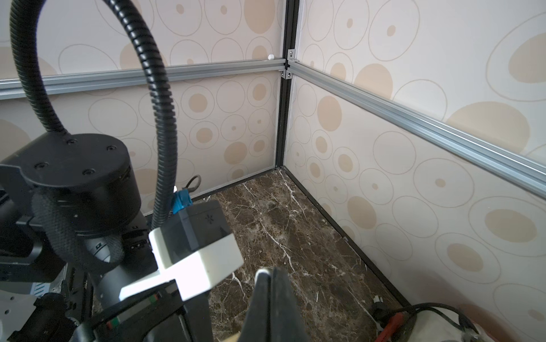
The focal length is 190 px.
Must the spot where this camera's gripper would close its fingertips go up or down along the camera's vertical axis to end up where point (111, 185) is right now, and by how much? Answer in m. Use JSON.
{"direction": "up", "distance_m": 0.040}

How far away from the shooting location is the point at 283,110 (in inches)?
30.93

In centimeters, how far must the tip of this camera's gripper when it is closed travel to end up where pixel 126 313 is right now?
11.1

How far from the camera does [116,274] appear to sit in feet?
0.52

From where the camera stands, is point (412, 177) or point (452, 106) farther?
point (412, 177)

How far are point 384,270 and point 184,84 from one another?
81.4cm

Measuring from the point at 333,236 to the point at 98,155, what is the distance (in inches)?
26.00

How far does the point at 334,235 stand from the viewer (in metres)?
0.66

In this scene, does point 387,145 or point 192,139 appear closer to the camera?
point 387,145

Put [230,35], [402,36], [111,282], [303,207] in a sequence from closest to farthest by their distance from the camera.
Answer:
[111,282], [402,36], [230,35], [303,207]

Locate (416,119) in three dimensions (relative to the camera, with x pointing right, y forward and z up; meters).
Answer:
(0.289, 0.381, 0.093)

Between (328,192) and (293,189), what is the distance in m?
0.15

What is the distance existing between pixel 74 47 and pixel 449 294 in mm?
1000

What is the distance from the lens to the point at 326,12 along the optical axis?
514mm

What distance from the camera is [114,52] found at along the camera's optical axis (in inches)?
17.69

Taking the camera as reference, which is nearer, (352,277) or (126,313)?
(126,313)

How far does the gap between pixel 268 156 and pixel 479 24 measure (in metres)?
0.73

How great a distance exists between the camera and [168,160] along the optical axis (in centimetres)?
10.8

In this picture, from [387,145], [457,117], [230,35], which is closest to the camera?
[457,117]

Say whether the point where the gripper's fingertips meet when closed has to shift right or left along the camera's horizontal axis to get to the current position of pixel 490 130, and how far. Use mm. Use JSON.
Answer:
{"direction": "right", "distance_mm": 364}

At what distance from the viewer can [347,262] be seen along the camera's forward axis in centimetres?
59.9

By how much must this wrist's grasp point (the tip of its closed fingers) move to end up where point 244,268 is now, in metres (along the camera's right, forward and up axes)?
(-0.082, 0.471, -0.222)

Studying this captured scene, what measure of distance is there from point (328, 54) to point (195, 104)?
42.9cm

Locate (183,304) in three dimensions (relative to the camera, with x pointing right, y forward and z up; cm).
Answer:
(-6.9, 14.9, -9.8)

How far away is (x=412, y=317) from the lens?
1.304 ft

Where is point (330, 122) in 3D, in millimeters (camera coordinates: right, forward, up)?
(190, 618, 144)

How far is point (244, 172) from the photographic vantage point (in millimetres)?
889
